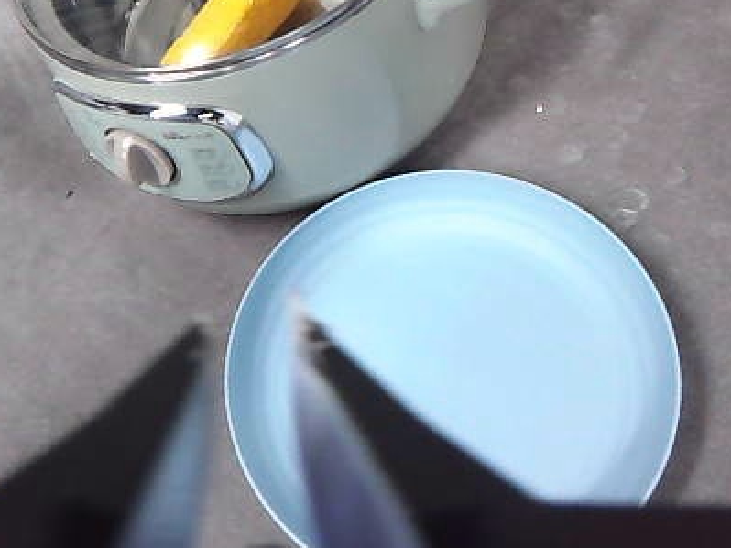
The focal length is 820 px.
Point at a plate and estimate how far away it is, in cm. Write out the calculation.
Location: (491, 305)
Opposite edges: (226, 384), (668, 316)
Span in pixels = √((668 − 226)² + (384 − 316)²) = 447 px
Real span ≈ 19.8 cm
Distance from the camera = focal length × real span ÷ span in pixels = 820 × 19.8 ÷ 447 = 36.3 cm
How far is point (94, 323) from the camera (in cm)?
46.6
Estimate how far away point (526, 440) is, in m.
0.358
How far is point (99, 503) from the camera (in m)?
0.067
